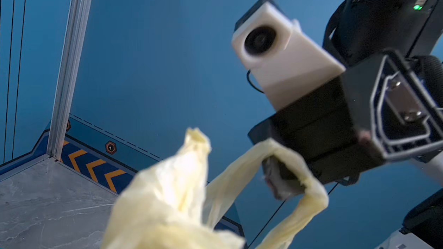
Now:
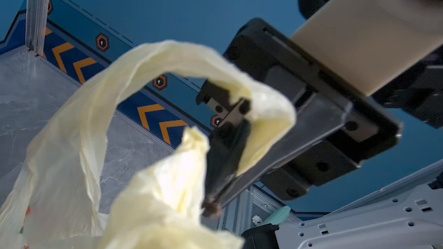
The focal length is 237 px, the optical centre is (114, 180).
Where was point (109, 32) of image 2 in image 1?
[116, 140]
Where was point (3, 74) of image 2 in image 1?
[31, 176]
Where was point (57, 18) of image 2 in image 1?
[73, 132]
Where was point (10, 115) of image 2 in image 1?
[38, 208]
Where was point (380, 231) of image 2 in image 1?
out of view
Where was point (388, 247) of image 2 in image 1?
out of view
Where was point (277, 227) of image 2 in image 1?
out of view
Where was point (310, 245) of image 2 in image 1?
out of view
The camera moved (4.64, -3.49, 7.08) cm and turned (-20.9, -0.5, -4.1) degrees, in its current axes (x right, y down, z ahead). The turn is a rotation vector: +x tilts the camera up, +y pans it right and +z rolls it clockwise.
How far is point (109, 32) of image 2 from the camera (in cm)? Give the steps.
In image 1: (116, 140)
Lens distortion: small, but non-square pixels can throw off triangulation
Depth ≈ 65.5 cm
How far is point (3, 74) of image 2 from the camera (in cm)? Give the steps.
In image 1: (31, 176)
Lens distortion: small, but non-square pixels can throw off triangulation
Depth ≈ 62.4 cm
